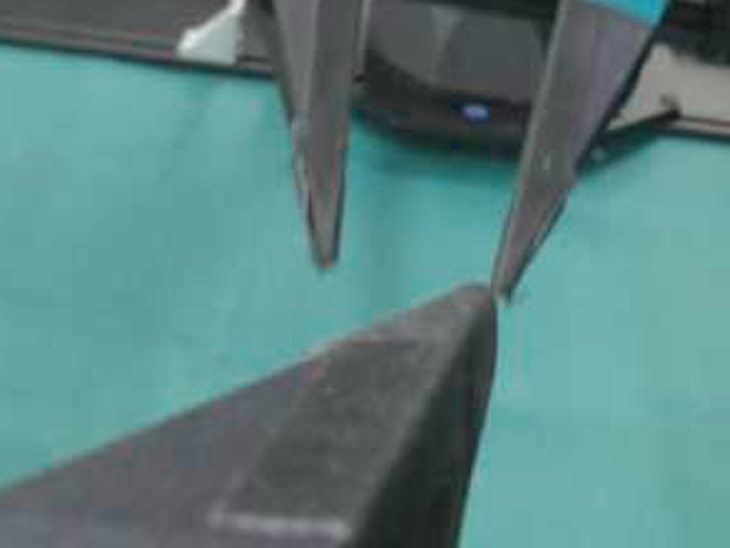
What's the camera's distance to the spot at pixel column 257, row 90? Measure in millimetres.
803 mm
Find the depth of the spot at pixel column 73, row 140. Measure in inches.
29.1 in
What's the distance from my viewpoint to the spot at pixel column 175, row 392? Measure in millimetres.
588 mm
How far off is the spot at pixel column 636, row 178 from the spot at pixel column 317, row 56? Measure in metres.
0.467 m
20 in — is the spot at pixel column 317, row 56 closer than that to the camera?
Yep
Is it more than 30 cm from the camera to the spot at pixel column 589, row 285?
Yep
